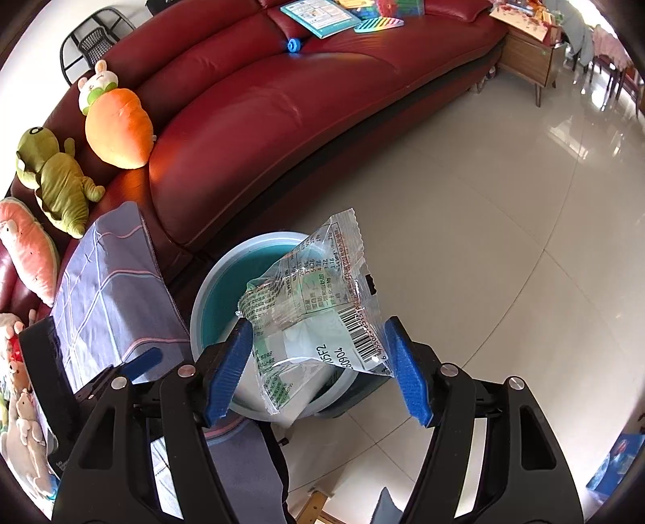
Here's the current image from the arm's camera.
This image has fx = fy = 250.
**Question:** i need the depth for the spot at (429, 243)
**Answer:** 70.7cm

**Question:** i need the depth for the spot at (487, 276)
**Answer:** 61.1cm

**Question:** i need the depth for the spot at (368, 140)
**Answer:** 65.4cm

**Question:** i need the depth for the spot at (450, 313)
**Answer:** 61.0cm

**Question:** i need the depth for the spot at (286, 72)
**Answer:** 53.0cm

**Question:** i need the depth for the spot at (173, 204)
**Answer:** 46.8cm

